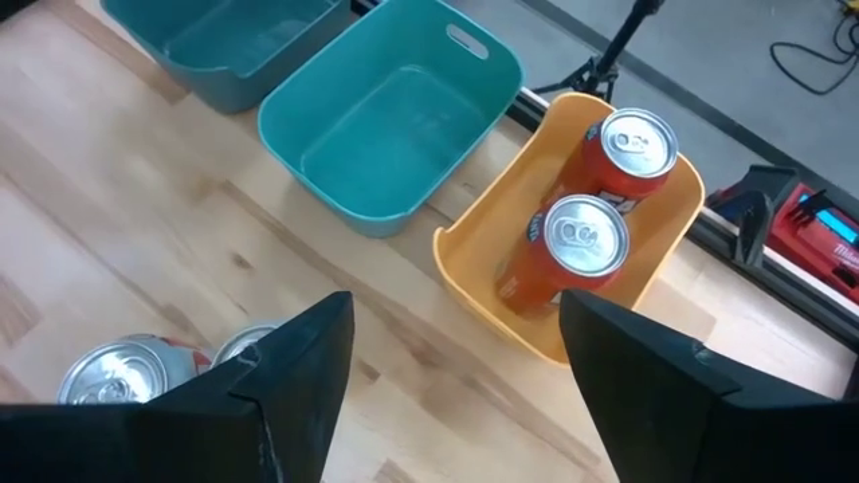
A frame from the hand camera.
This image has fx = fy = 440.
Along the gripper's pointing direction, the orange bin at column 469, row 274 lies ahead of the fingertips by 0.253 m.
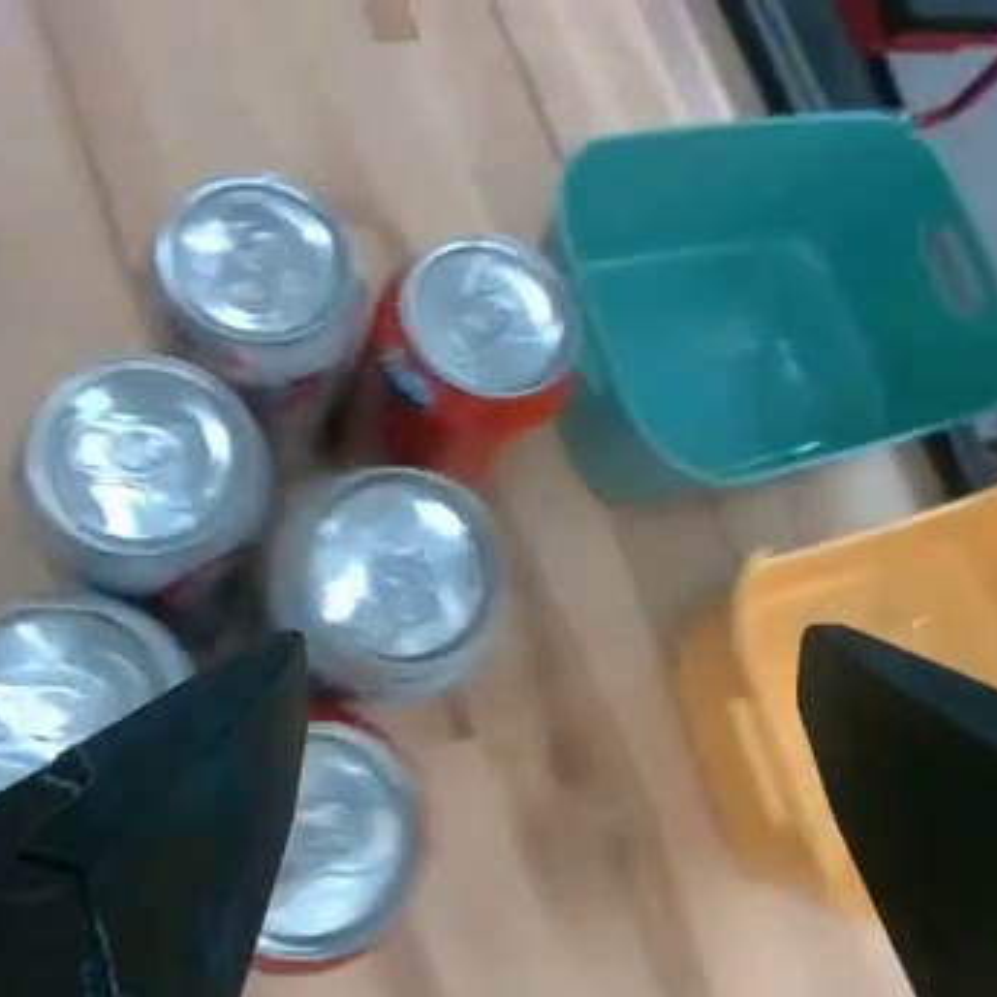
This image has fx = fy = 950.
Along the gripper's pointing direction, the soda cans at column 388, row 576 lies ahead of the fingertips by 0.131 m.
